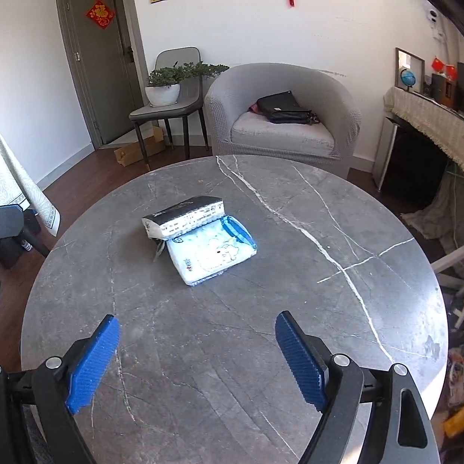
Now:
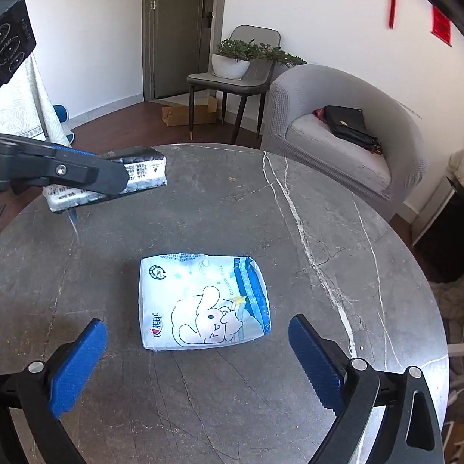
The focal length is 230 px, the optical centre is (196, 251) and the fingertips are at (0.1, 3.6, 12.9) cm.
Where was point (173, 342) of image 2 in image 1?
[202, 270]
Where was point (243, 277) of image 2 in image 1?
[229, 227]
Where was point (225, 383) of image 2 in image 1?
[244, 289]
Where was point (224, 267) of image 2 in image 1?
[216, 226]
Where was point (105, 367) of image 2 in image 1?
[164, 310]
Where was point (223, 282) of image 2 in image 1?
[218, 234]
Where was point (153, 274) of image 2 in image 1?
[175, 241]
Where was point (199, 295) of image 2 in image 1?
[207, 245]
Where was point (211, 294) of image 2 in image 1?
[214, 242]
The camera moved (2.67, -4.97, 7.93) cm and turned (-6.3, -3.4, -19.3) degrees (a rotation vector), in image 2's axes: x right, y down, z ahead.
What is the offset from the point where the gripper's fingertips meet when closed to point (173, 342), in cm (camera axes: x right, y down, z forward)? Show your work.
In image 1: (202, 270)
Lens distortion: small
Without the rotation = (202, 270) rotated by (6.3, 3.4, 19.3) degrees = (213, 248)
Parallax in y = 248 - 342 = -94 px
Pixels from centre = 248 - 251 = -3 px
Depth = (focal length * move down - pixels from centre * move ahead) / parallax = (230 * (-4.97) - (-3) * 7.93) / (-94) = (-1143.1 - (-23.79)) / (-94) = -1119.31 / (-94) = 11.9 cm
Right of the camera ~ -1.3 cm
Down from the camera ~ 5.0 cm
From the fingertips = (right, down, depth) - fingertips = (-1.3, 5.0, 11.9) - (0.1, 3.6, 12.9) = (-1.4, 1.4, -1.0) cm
Between the fingers? maybe
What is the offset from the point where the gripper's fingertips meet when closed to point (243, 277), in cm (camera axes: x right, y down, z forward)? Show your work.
In image 1: (229, 227)
Lens distortion: small
Without the rotation = (229, 227) rotated by (6.3, 3.4, 19.3) degrees = (254, 216)
Parallax in y = 216 - 277 = -61 px
Pixels from centre = 216 - 251 = -35 px
Depth = (focal length * move down - pixels from centre * move ahead) / parallax = (230 * (-4.97) - (-35) * 7.93) / (-61) = (-1143.1 - (-277.55)) / (-61) = -865.55 / (-61) = 14.2 cm
Right of the camera = (x - centre x) * depth / focal length = (243 - 196) * 14.2 / 230 = 2.9 cm
Down from the camera = (y - centre y) * depth / focal length = (277 - 251) * 14.2 / 230 = 1.6 cm
From the fingertips = (right, down, depth) - fingertips = (2.9, 1.6, 14.2) - (0.1, 3.6, 12.9) = (2.8, -2.0, 1.3) cm
Between the fingers? no
